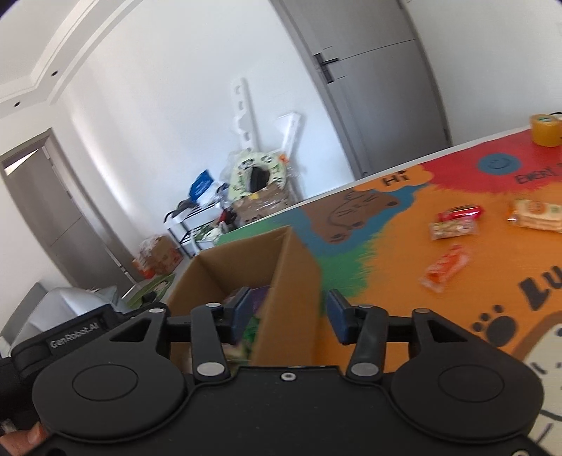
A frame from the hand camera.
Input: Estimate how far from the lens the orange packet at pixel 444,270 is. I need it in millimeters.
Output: It's 239mm away.
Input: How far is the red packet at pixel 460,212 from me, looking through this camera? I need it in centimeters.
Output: About 29.3cm from the camera.
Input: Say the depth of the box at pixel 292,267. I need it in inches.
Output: The box at pixel 292,267 sits about 10.0in away.
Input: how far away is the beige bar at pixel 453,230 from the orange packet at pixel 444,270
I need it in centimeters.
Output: I'd say 7.5cm.
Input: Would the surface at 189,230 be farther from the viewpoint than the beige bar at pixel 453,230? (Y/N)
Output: Y
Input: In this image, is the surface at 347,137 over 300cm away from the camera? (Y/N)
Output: N
